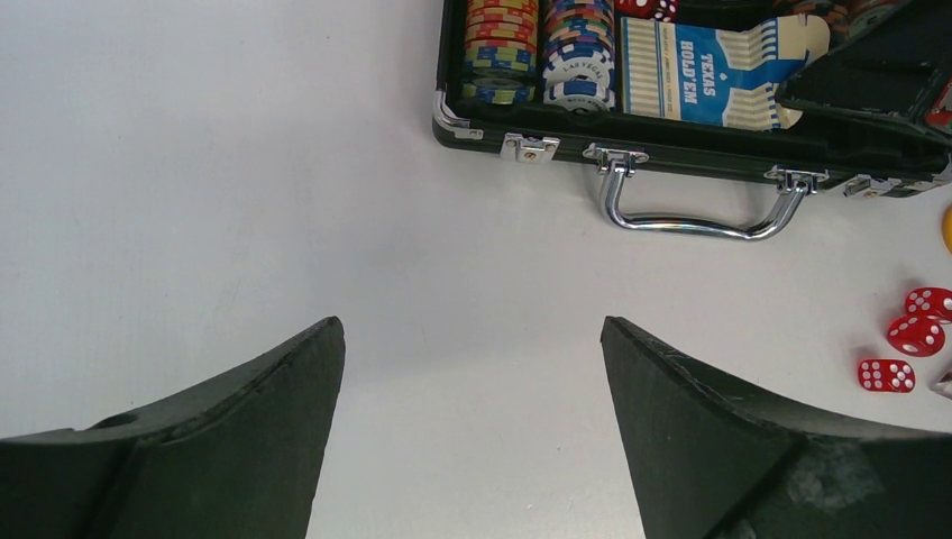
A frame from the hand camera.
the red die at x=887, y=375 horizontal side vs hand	right
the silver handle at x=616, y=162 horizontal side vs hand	right
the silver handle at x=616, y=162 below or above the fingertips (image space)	above
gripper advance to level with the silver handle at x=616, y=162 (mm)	126
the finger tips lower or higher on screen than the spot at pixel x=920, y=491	higher
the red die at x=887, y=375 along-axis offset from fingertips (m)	0.04
